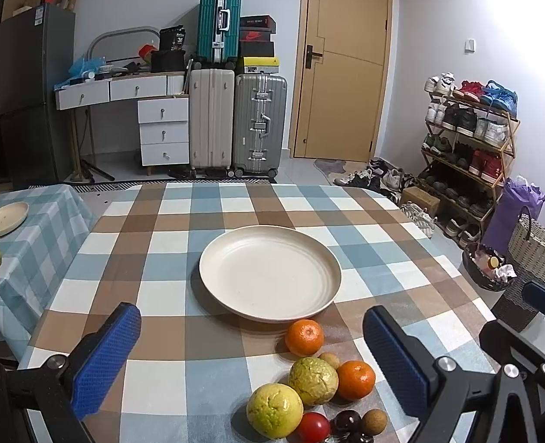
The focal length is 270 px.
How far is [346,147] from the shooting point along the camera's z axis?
251.9 centimetres

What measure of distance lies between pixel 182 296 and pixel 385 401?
0.277 m

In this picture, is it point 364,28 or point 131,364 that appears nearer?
point 131,364

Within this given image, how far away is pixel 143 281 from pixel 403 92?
2.618 metres

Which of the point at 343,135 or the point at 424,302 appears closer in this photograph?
the point at 424,302

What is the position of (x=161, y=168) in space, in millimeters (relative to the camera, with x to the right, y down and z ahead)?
(-800, -391, 1790)

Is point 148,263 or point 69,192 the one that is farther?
point 69,192

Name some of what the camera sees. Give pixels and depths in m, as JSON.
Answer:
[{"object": "green bumpy fruit", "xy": [313, 380], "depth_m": 0.200}, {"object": "side table", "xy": [37, 234], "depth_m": 0.520}, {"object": "cream plate", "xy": [270, 276], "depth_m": 0.372}]

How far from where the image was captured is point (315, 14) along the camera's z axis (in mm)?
1780

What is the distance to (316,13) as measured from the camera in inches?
69.88

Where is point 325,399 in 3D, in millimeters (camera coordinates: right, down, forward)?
(50, 158, 197)

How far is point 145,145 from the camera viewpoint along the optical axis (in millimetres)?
1620

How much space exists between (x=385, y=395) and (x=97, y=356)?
0.278 metres

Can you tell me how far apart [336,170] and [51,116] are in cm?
232.4

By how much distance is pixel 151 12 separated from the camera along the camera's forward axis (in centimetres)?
146.0

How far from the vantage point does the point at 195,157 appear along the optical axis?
5.748 feet

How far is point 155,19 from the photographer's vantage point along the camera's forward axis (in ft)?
4.925

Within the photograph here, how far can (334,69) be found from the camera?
2083mm
